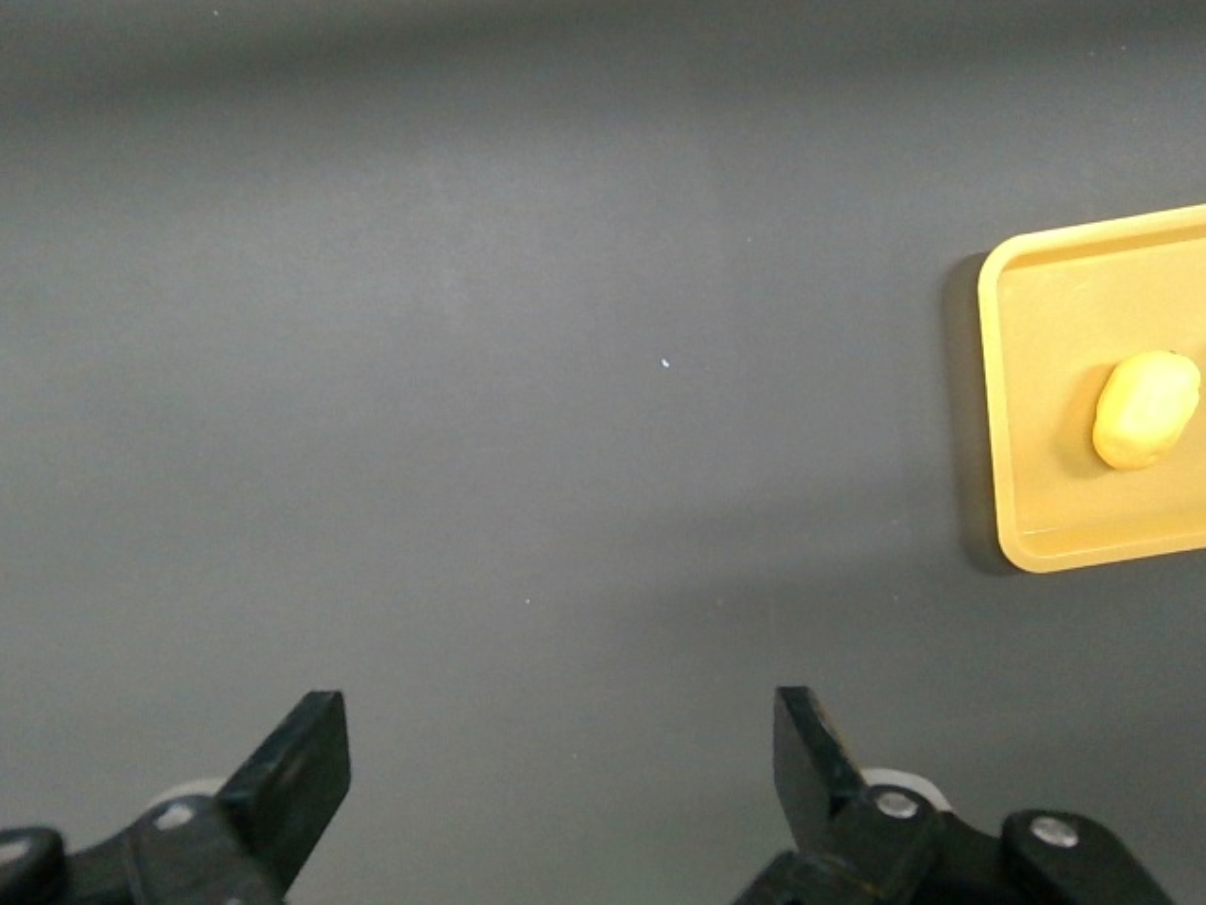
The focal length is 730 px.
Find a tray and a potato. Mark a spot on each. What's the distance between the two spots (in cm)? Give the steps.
Tray: at (1009, 417), depth ≈ 57.5 cm
Potato: at (1144, 411), depth ≈ 53.9 cm
Difference in the image plane ≈ 8.2 cm
Depth difference = 57.5 − 53.9 = 3.6 cm
Straight-line distance = √(difference in the image plane² + depth difference²) = √(8.2² + 3.6²) = 9.0 cm
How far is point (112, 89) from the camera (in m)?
0.545
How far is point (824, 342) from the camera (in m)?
0.572
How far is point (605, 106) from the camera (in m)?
0.546
